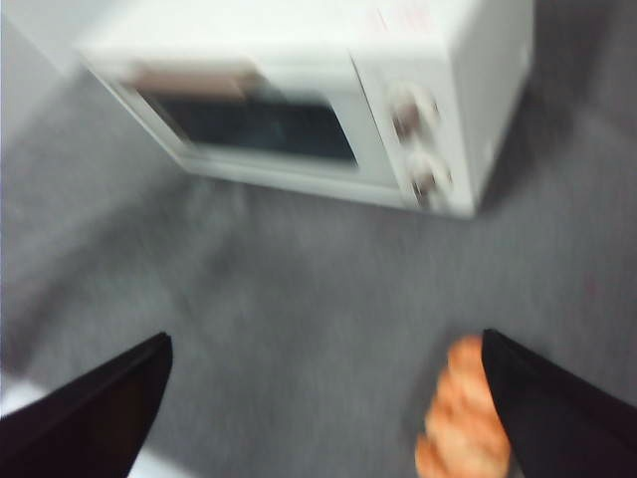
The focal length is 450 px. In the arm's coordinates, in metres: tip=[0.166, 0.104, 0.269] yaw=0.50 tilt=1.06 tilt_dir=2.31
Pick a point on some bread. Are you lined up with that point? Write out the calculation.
Bread: at (464, 418)
Where the gripper would land, going straight down: (454, 472)
Gap right in the image ~ 0.012 m
Gap up in the image ~ 0.030 m
Image right, in the arm's axes = (cos(yaw), sin(yaw)) = (cos(0.50), sin(0.50)) = (0.878, 0.479)
Image up, in the arm's axes = (-sin(yaw), cos(yaw)) = (-0.479, 0.878)
Move = gap right * image right + gap up * image up = 0.012 * (0.878, 0.479) + 0.030 * (-0.479, 0.878) = (-0.004, 0.032) m
Goal = tip + move = (0.166, 0.104) + (-0.004, 0.032) = (0.162, 0.136) m
Distance to move = sqrt((-0.004)**2 + 0.032**2) = 0.032 m
Lined up (within 0.02 m)? 0.032 >= 0.02, so no
